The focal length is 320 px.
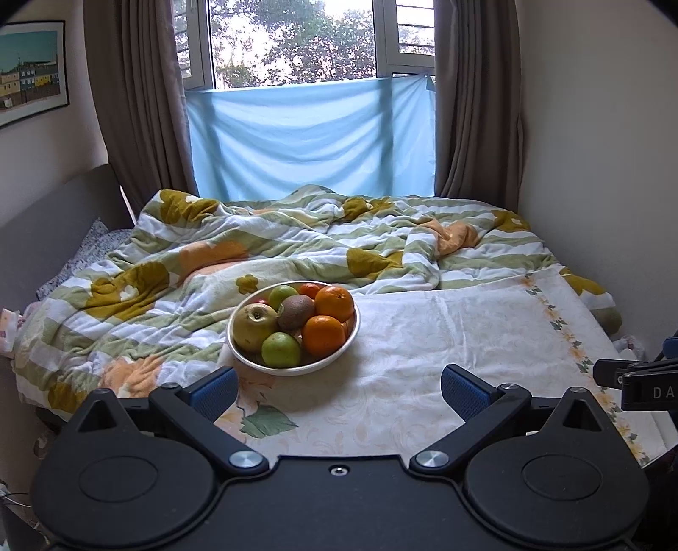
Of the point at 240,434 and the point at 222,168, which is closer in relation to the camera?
the point at 240,434

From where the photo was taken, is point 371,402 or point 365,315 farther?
point 365,315

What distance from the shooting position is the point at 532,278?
1.797 feet

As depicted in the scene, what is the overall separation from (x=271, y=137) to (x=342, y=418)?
1486 millimetres

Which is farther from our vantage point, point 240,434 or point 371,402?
point 371,402

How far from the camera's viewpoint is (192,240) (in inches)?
39.74

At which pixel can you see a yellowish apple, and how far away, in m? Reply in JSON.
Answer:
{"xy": [254, 321], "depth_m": 0.408}

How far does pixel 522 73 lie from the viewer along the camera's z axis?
101.0 centimetres

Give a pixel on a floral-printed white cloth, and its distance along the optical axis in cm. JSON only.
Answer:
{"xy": [444, 340], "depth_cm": 44.4}

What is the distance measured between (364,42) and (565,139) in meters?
1.05

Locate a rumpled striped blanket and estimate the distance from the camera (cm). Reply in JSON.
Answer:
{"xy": [296, 245], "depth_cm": 102.7}

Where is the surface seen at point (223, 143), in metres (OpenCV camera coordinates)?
(-0.606, -0.798, 1.437)

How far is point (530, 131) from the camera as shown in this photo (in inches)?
43.77

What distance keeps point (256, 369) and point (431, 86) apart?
1.57m

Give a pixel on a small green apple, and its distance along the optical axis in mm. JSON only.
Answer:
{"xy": [280, 350], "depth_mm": 384}

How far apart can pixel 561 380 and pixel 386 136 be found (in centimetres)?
145.3

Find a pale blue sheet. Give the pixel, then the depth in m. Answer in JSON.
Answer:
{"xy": [309, 139], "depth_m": 1.460}

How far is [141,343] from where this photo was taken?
2.379ft

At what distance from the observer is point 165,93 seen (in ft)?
3.52

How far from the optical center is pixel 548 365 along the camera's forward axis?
38.3 cm

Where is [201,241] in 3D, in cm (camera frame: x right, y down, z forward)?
(-44.9, -17.9, 95.9)

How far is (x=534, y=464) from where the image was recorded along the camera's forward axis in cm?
5.2

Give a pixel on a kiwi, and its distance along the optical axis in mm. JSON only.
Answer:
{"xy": [296, 313], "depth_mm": 414}
